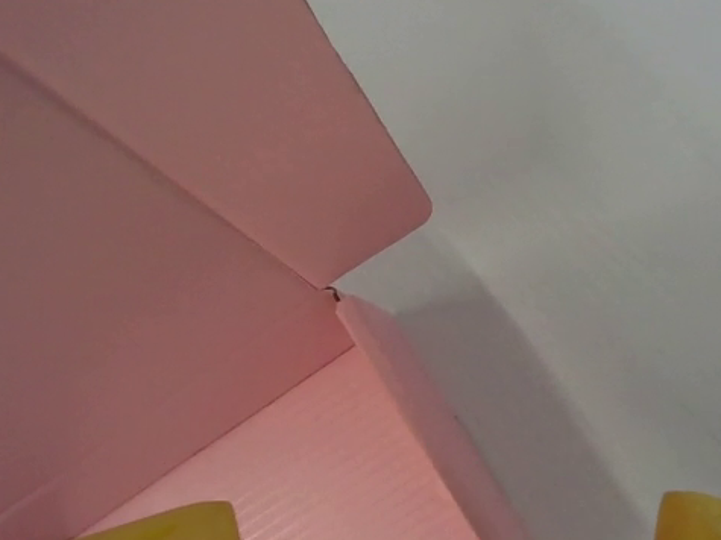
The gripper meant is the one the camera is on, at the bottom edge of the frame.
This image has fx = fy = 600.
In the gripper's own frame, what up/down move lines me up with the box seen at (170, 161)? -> 5.4 centimetres up
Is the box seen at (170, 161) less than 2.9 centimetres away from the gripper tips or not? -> no
